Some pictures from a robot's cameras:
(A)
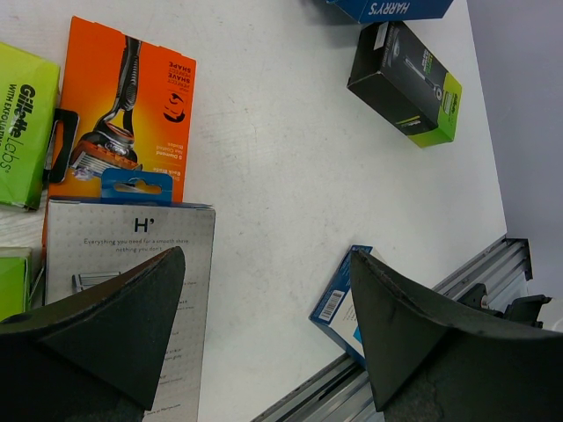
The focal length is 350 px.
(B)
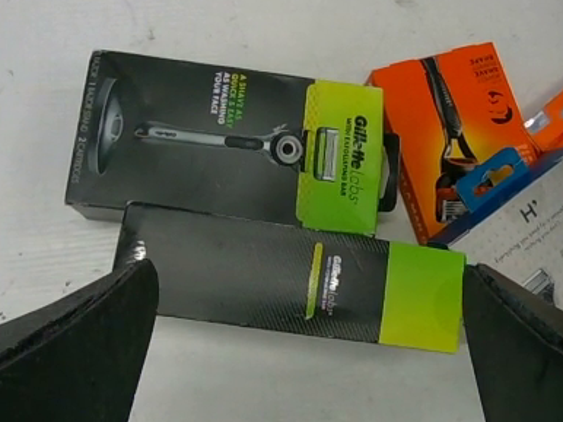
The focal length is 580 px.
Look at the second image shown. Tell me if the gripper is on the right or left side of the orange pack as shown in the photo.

left

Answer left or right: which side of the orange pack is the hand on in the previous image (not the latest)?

right

